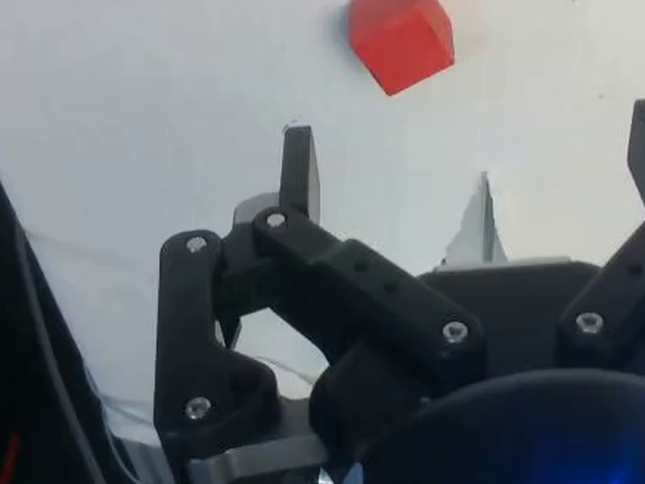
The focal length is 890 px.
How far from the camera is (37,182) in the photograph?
0.714 metres

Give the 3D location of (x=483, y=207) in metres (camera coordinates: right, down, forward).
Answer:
(0.129, -0.028, 0.714)

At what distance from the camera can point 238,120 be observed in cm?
66.2

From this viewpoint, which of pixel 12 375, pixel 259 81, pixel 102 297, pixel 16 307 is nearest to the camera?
pixel 259 81

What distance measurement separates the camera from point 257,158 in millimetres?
688

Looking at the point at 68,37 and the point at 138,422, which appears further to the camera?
the point at 138,422

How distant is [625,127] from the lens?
25.62 inches

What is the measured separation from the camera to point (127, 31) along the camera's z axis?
2.010 feet

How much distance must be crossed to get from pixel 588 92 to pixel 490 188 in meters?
0.108

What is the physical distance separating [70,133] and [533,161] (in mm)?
347

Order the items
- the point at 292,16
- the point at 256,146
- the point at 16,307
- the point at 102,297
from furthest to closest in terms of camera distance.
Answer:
1. the point at 16,307
2. the point at 102,297
3. the point at 256,146
4. the point at 292,16

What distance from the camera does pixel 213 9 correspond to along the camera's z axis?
1.962ft

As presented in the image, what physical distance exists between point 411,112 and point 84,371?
445 millimetres

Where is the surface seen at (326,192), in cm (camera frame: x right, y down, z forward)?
(0.4, -3.9, 71.0)

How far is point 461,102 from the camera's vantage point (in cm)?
64.2

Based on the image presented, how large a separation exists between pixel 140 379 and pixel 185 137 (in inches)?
12.50

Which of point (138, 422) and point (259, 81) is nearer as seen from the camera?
point (259, 81)

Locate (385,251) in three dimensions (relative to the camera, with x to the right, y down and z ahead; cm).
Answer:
(5.4, 0.8, 75.5)

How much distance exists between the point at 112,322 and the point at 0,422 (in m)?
0.584

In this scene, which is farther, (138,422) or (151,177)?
(138,422)

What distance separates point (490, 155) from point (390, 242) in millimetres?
120

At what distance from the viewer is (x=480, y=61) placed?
0.616 m

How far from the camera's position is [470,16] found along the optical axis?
0.592 metres
